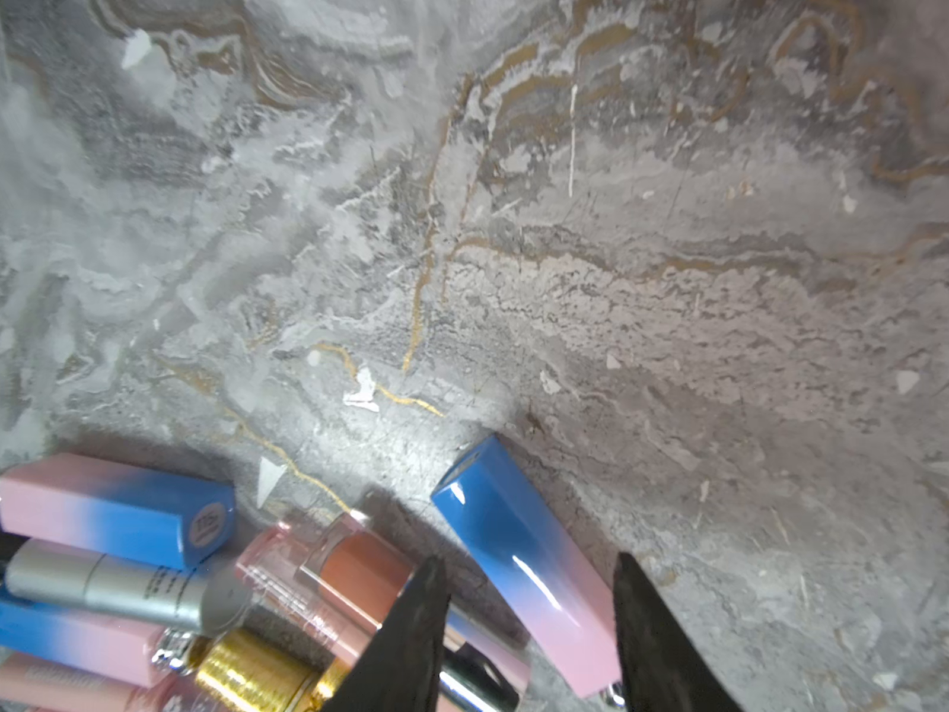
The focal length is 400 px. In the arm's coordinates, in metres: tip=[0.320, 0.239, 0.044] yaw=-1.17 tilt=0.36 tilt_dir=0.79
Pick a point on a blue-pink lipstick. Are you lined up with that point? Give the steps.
Blue-pink lipstick: at (510, 531)
Going straight down, the gripper lands at: (541, 543)
Gap right in the image ≈ -0.008 m
Gap up in the image ≈ 0.004 m
Image right, in the arm's axes = (cos(yaw), sin(yaw)) = (cos(-1.17), sin(-1.17)) = (0.390, -0.921)
Image up, in the arm's axes = (-sin(yaw), cos(yaw)) = (0.921, 0.390)
Move = gap right · image right + gap up · image up = -0.008 · (0.390, -0.921) + 0.004 · (0.921, 0.390) = (0.001, 0.009) m
Target = tip + move = (0.320, 0.239) + (0.001, 0.009) = (0.321, 0.248) m
Distance to move = √(0.001² + 0.009²) = 0.009 m
Lined up (within 0.02 m)? 0.009 < 0.02, so yes
